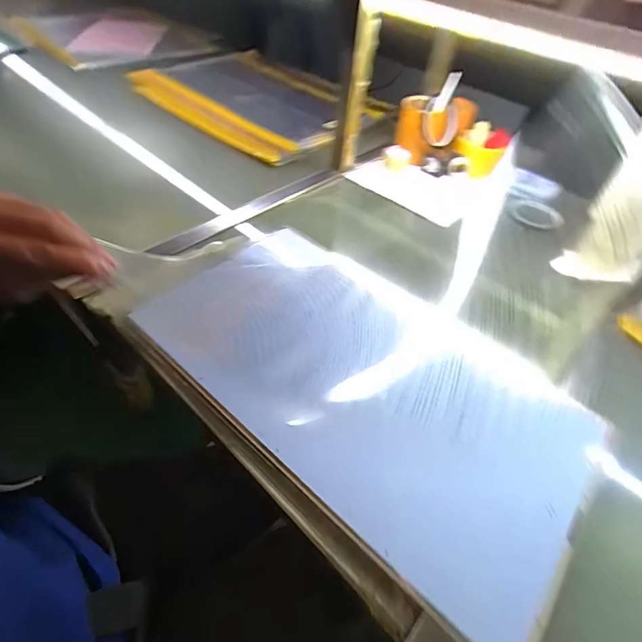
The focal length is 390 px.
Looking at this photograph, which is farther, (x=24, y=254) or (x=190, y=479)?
(x=190, y=479)

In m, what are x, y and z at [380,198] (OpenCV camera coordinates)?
(0.103, -0.213, 0.686)

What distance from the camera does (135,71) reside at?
3.263ft

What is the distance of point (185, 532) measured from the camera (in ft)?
1.791

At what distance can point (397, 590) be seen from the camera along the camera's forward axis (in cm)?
29.9

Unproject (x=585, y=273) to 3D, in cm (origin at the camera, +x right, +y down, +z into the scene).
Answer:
(39.9, -7.2, 59.3)

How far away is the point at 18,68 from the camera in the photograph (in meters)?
2.019

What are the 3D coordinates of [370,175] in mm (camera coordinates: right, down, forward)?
(97, -285, 768)

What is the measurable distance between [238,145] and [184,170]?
1.954 ft

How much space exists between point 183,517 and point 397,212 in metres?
0.566

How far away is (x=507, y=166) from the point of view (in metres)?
0.721

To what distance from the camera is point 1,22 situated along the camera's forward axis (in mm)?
1192

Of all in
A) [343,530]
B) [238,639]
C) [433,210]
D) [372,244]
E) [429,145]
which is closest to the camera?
[343,530]

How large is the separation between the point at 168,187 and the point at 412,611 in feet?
4.337

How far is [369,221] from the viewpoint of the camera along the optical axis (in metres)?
0.661

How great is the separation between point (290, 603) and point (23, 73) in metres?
2.686

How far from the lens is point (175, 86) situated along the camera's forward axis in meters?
0.961

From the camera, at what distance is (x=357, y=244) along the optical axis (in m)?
0.662

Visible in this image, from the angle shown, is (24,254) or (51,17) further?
(51,17)

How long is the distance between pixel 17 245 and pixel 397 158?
65.0 centimetres

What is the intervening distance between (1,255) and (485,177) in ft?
2.443

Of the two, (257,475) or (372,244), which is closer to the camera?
(257,475)

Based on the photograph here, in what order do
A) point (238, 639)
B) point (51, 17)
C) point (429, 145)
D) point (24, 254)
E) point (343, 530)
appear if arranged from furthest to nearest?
point (51, 17)
point (429, 145)
point (238, 639)
point (343, 530)
point (24, 254)
